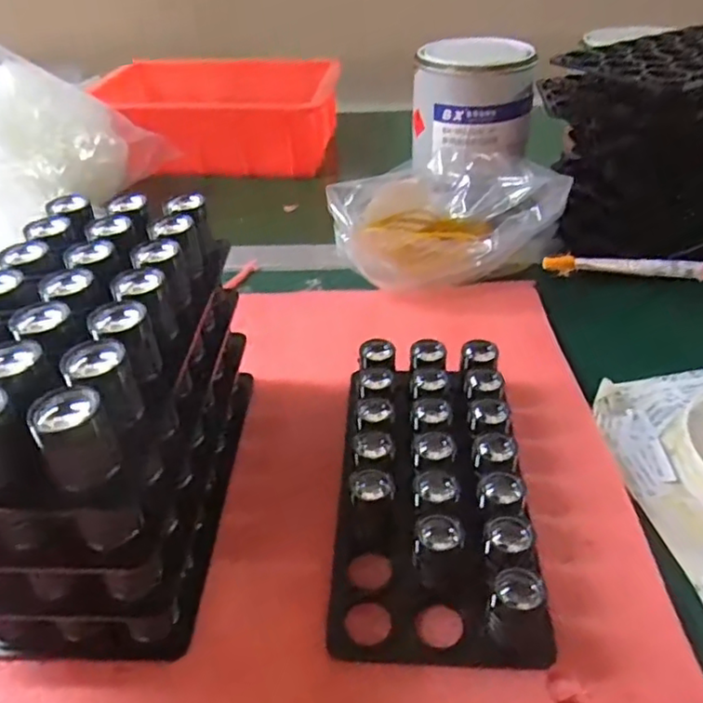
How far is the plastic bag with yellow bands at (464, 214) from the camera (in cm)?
50.4
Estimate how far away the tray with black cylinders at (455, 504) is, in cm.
33.3
